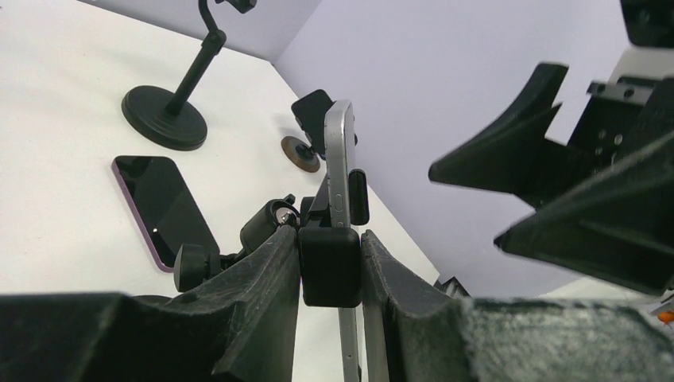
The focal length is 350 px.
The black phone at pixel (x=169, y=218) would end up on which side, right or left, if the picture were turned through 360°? left
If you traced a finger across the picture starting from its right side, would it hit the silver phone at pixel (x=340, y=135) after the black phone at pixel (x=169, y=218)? no
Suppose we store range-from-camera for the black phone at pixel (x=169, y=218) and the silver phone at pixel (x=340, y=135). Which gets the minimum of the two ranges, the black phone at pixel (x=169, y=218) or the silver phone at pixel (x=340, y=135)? the silver phone
